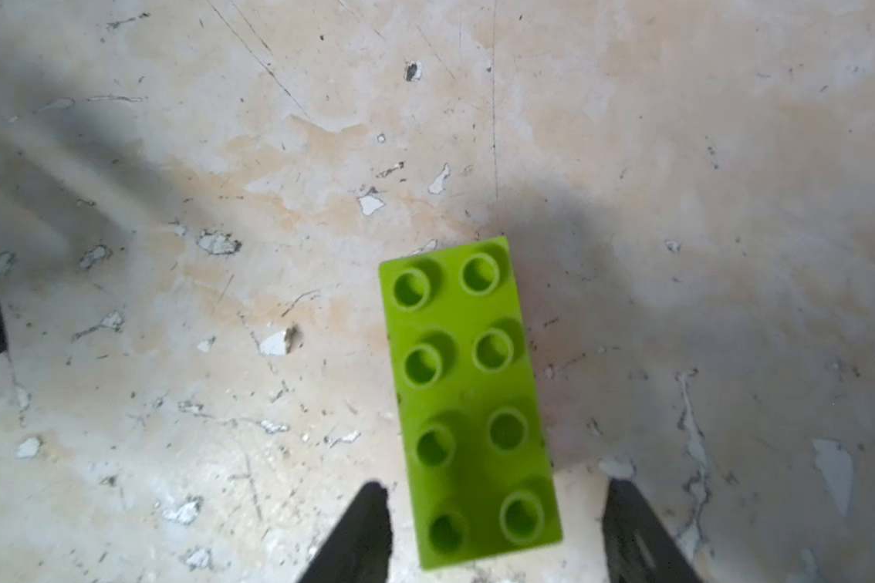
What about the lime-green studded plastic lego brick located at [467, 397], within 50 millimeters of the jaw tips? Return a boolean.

True

